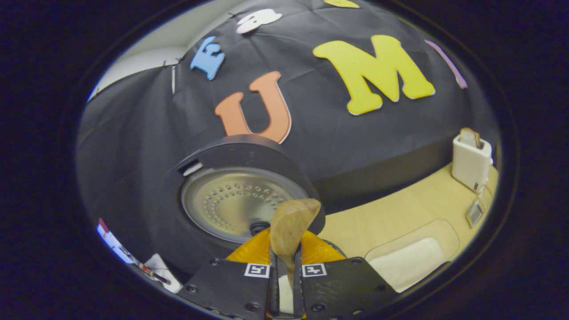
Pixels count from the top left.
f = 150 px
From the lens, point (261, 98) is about 18 inches away.
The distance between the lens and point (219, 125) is 22 inches.
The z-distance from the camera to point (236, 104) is 20 inches.
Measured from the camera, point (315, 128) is 17 inches away.
